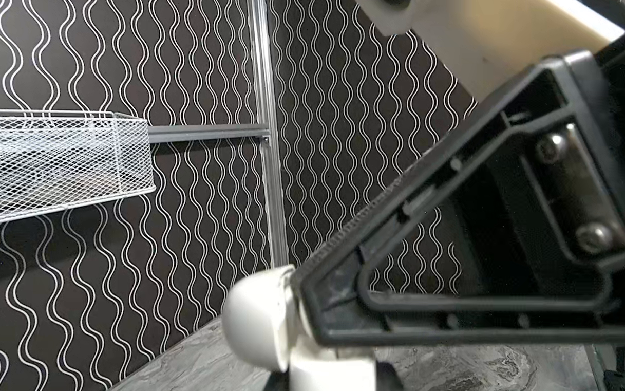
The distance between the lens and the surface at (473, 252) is 10 centimeters.
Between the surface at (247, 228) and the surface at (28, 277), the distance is 49 centimeters.
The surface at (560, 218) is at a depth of 8 centimeters.
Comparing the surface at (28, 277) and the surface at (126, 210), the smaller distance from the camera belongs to the surface at (28, 277).
